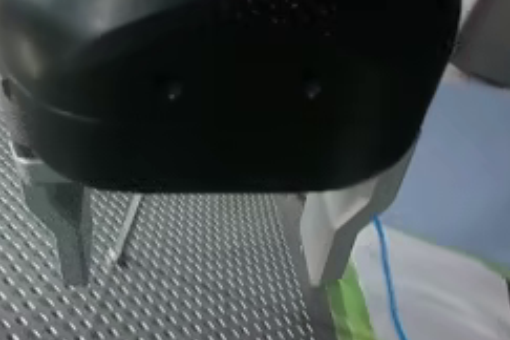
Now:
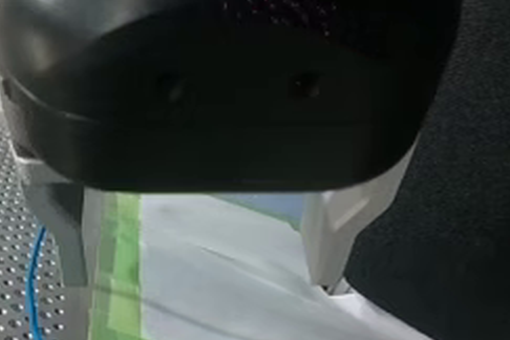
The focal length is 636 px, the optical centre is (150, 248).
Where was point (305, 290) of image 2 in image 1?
out of view
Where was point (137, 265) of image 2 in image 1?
[365, 309]
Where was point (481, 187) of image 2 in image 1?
out of view
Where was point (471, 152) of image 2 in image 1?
out of view
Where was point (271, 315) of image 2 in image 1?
out of view
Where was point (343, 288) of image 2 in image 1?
out of view
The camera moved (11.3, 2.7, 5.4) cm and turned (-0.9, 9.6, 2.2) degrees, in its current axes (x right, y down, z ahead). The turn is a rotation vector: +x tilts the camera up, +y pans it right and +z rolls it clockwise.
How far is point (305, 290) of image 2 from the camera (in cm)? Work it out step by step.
Same point in image 1: out of view, so can't triangulate
Estimated depth ≈ 72.8 cm
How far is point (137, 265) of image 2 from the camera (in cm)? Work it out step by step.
Same point in image 1: (365, 309)
Lens distortion: small
Without the rotation = (365, 309) rotated by (0.9, -9.6, -2.2) degrees = (253, 291)
Disparity in x = 253 − 137 = 116 px
Pixels from centre = 253 − 150 = 103 px
Depth = (focal length × move right − pixels from centre × move ahead) / disparity = (636 × 11.3 − 103 × 5.4) / 116 = (7186.8 − 556.2) / 116 = 6630.6 / 116 = 57.2 cm
